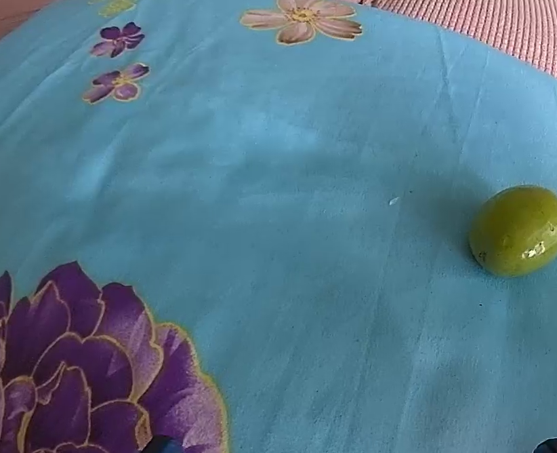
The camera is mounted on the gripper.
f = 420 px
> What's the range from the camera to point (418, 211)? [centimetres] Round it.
About 19 centimetres from the camera.
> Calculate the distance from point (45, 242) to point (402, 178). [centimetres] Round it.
Straight line: 17 centimetres.
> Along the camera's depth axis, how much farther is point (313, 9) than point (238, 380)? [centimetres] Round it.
Just about 16 centimetres.
